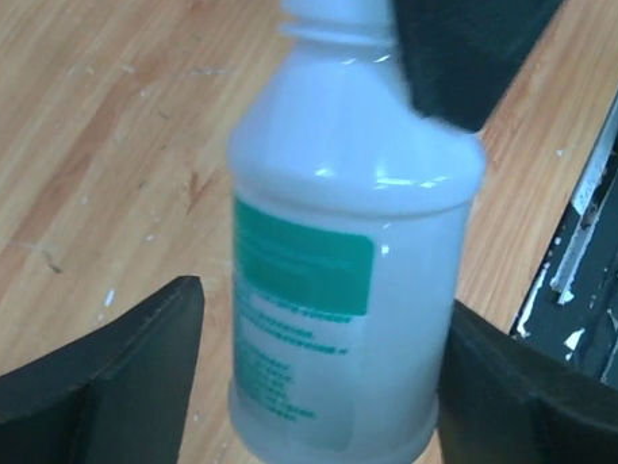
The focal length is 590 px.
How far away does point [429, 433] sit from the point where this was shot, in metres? About 0.12 metres from the camera.
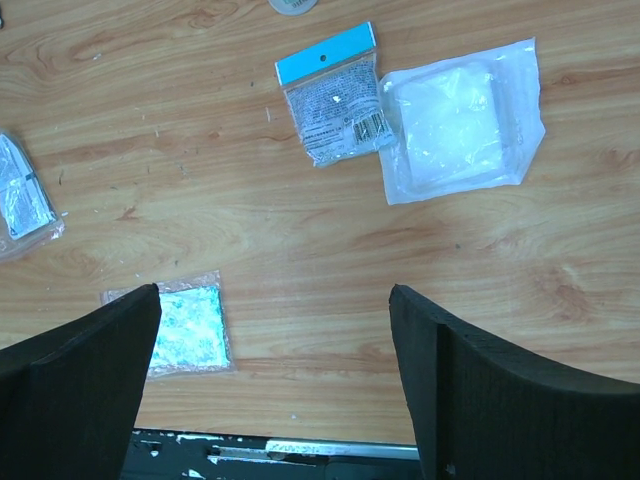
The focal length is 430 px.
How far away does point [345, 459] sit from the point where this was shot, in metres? About 0.35 metres from the camera.
